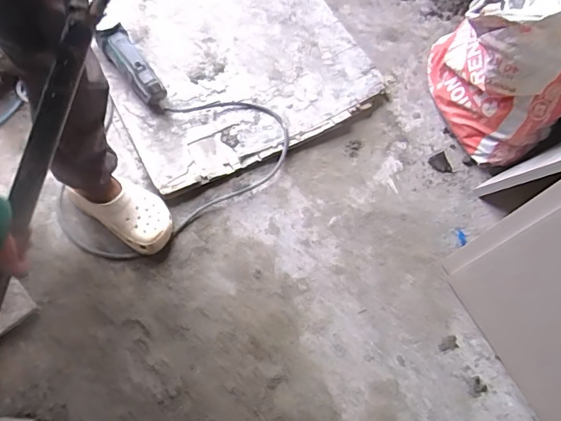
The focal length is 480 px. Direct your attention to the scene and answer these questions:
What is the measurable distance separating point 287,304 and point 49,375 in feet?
1.50

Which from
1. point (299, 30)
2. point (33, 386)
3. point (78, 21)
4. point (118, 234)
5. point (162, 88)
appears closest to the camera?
point (78, 21)

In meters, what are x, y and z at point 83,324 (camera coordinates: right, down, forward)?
(-0.380, 0.219, 0.882)

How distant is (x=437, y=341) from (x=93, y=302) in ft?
2.18

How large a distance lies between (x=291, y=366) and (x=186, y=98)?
0.63 meters

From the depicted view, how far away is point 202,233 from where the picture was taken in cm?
98.2

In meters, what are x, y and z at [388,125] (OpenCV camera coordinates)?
(0.237, -0.190, 1.117)

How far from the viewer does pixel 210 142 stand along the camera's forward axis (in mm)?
1056

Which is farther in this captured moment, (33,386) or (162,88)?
(162,88)

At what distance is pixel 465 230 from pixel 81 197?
2.594 ft

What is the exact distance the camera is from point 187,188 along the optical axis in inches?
39.25

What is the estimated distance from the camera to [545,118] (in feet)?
3.08

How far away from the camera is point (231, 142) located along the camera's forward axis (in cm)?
106.0

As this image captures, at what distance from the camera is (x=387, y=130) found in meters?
1.11

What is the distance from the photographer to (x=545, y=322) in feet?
3.07

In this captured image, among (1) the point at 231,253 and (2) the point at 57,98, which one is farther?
(1) the point at 231,253

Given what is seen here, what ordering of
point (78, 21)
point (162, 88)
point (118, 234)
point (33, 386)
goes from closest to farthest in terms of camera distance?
point (78, 21), point (33, 386), point (118, 234), point (162, 88)

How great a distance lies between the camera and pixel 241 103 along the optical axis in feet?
3.63

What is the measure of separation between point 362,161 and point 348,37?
328 mm

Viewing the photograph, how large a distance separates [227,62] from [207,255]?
47.9 cm

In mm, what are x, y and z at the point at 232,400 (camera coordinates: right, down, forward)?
(-90, 344, 861)

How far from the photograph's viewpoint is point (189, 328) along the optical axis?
90.7cm
